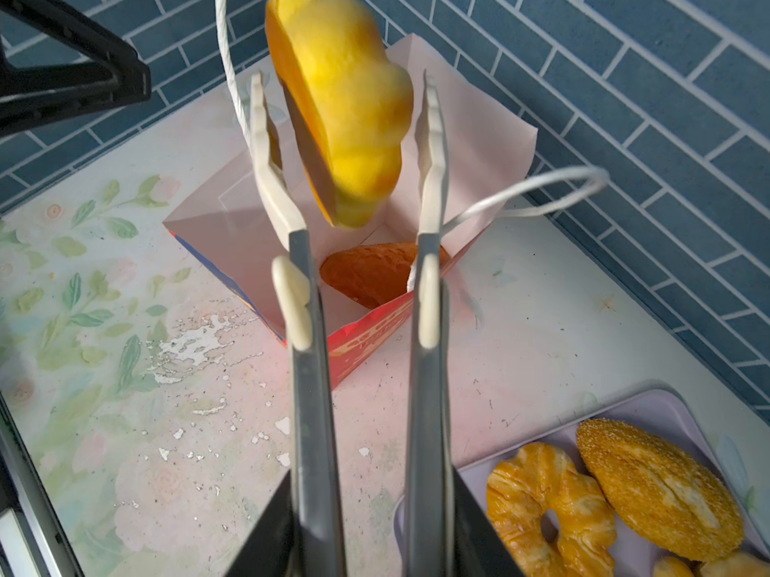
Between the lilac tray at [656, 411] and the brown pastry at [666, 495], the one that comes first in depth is the brown pastry.
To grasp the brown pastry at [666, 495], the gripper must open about 9.6 cm.
